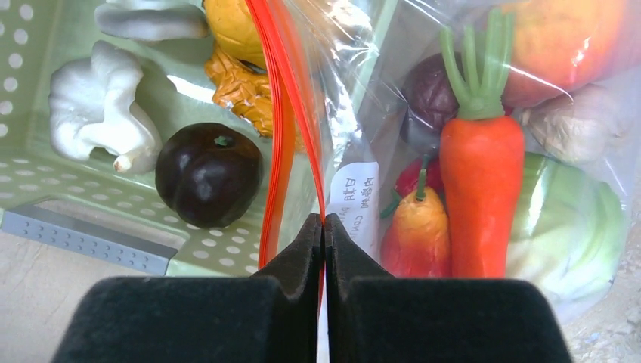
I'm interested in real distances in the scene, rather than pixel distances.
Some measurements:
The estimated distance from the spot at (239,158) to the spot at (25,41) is 15 centimeters.
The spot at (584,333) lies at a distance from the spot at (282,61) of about 35 centimeters.
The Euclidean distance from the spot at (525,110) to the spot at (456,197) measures 7 centimeters.
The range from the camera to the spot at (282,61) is 13 centimeters.
